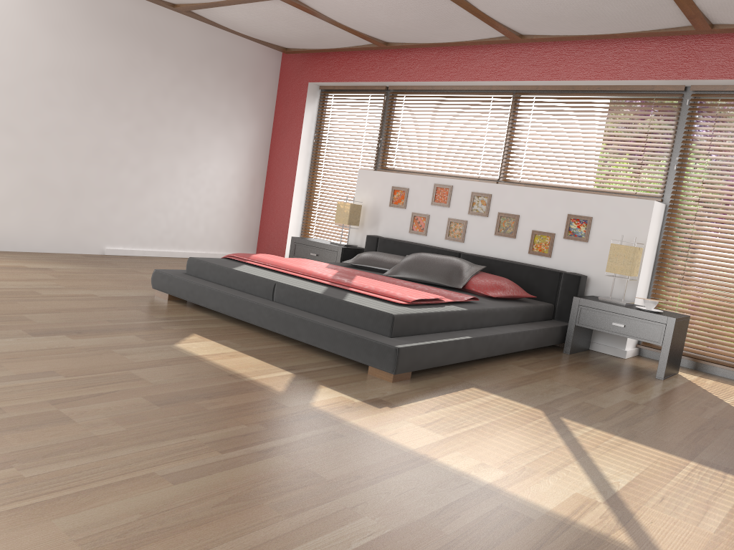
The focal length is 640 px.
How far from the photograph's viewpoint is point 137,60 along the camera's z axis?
605 centimetres

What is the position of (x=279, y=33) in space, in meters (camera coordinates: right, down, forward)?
(-0.82, -2.27, 5.97)

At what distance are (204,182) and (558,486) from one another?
5.55m

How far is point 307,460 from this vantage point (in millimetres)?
2084

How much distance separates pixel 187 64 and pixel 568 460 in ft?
18.3

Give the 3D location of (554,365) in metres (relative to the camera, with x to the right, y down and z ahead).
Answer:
(1.23, 0.59, 4.17)

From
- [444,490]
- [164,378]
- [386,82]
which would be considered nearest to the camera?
[444,490]

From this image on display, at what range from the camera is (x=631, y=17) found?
4.23 meters

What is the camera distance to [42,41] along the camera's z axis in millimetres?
5379

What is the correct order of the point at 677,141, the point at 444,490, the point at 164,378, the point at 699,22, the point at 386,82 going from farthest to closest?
the point at 386,82, the point at 677,141, the point at 699,22, the point at 164,378, the point at 444,490

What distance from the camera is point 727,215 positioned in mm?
4644

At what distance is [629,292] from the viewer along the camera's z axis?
4.79 metres

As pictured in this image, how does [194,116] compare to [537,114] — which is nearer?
[537,114]

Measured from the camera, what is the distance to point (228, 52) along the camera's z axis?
22.3 feet

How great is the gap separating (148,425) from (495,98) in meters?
4.63

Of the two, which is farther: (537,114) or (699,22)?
(537,114)

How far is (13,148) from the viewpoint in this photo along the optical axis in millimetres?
5361

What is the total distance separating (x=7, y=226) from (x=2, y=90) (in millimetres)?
1126

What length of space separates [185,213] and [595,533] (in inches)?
225

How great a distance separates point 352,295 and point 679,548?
2280 millimetres

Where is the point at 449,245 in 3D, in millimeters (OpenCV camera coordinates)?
(755, -265, 5793)

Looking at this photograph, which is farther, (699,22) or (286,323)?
(699,22)

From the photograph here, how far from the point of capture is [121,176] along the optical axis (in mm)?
6141
